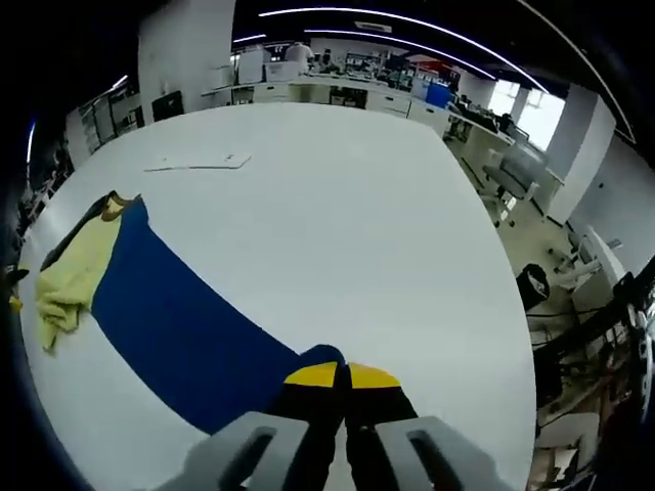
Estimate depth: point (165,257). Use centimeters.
Point (165,257) sits about 18.8 cm away.
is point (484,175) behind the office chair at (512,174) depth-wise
Yes.
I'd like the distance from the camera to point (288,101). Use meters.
The camera is 1.668 m from point (288,101).
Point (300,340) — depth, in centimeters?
16.2 cm or so.
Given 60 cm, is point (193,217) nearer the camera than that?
Yes.
